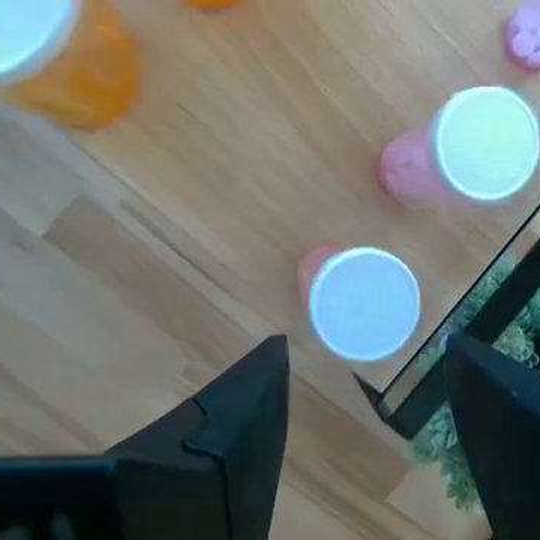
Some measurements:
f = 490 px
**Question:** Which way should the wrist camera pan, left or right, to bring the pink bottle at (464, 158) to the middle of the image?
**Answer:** right

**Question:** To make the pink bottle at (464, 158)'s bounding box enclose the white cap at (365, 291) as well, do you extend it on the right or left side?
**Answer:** left

